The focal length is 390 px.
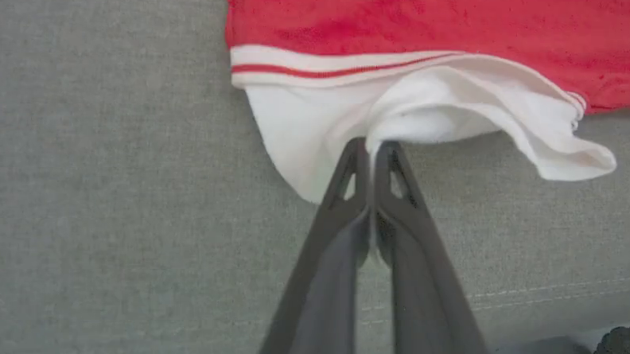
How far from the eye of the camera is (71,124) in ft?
0.540

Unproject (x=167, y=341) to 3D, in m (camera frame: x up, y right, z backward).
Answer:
(-0.063, -0.057, -0.166)

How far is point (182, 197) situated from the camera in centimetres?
16.9

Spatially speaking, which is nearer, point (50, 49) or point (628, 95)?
point (50, 49)

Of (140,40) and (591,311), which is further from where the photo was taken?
(591,311)

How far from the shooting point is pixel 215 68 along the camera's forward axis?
17.6 cm

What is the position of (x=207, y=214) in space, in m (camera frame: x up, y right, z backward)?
(-0.015, -0.044, -0.170)

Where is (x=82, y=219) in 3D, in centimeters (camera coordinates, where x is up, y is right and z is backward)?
(-1.6, -9.0, -16.3)

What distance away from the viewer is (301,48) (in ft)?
0.579

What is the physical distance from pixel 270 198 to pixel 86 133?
0.079 m

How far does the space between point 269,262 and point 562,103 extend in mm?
152

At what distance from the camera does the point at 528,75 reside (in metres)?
0.163

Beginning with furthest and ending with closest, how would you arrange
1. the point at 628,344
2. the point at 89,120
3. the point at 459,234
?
the point at 628,344, the point at 459,234, the point at 89,120

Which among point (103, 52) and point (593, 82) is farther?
point (593, 82)

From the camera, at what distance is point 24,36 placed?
16.6 cm

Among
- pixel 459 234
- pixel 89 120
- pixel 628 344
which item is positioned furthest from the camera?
pixel 628 344

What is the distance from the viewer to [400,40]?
187 millimetres

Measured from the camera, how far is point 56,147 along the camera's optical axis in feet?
0.535

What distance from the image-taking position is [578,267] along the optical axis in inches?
7.80

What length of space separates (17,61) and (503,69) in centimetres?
20.8

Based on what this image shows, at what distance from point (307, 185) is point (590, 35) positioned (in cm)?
19.8

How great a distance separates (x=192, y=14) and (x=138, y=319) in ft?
0.427

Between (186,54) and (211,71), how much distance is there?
0.045ft
